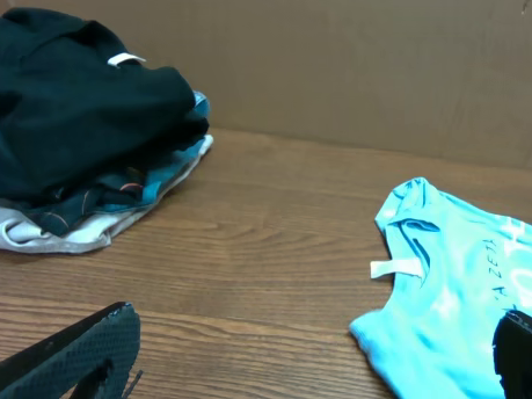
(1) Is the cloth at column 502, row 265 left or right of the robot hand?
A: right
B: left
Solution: A
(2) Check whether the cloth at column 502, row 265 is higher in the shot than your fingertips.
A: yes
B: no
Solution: A
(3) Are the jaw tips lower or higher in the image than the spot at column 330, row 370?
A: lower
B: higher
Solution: B
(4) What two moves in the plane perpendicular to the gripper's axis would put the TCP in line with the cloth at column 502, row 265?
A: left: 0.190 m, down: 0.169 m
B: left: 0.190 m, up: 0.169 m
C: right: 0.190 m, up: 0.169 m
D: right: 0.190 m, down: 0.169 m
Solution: D
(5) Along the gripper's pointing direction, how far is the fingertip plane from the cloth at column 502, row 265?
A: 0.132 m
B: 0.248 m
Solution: B
